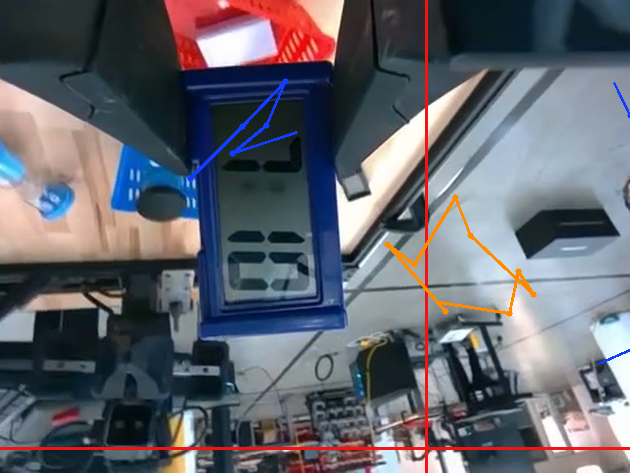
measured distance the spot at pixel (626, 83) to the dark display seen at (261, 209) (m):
2.3
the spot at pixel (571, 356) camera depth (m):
6.0
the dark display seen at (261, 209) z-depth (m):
0.1
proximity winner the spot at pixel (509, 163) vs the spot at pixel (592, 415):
spot at pixel (509, 163)
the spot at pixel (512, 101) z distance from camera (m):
1.8
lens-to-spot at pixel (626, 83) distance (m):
1.8
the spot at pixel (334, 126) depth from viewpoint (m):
0.1
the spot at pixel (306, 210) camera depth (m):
0.1
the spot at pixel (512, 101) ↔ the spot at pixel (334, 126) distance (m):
2.0
